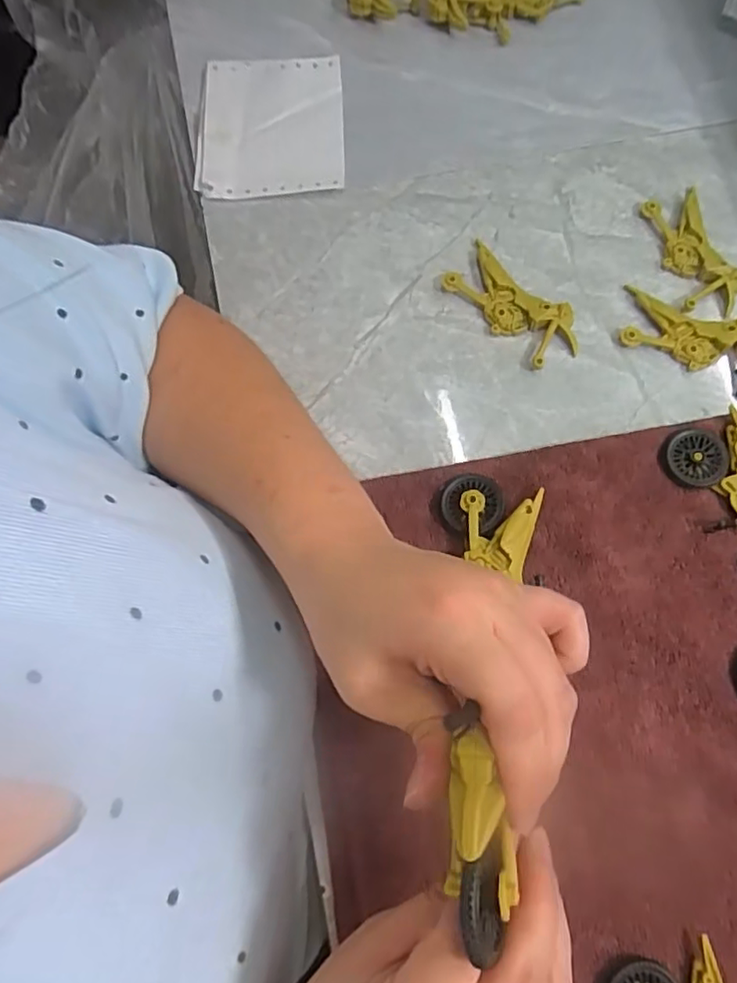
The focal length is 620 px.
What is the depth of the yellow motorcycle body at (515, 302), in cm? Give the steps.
Endpoints: (476, 262), (578, 349)
Actual size ≈ 9.1 cm
Size in pixels = √((578 - 476)² + (349 - 262)²) = 134 px
Depth = focal length · actual size / size in pixels = 620 · 9.1 / 134 = 42.1 cm
